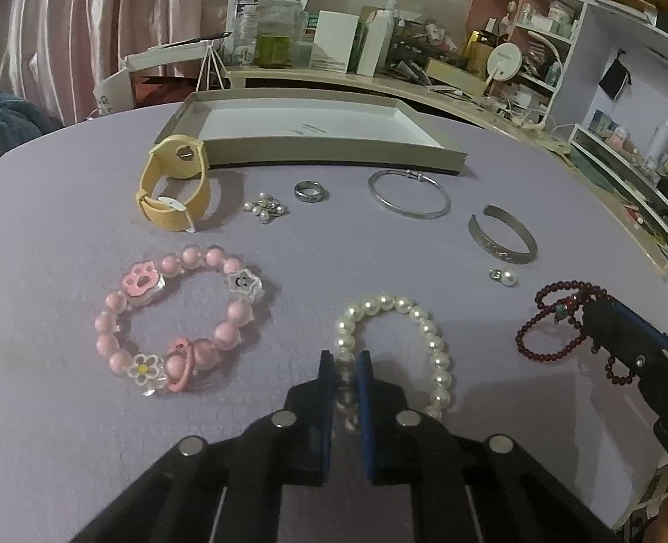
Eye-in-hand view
Looking at this photo, is the surface at <178, 333> farther from the camera than the surface at <254, 118>? True or false?
False.
Which one's nearer, the surface at <318, 66> or the surface at <470, 325>?
The surface at <470, 325>.
With the surface at <183, 446> as zero, what's the depth of the surface at <585, 145> in millimeters?
576 mm.
please estimate depth for the surface at <401, 371>
I need it in millimeters.
132 mm.
Say how far the surface at <254, 118> is from the surface at <401, 371>. I need it in millimeters.
327 mm.
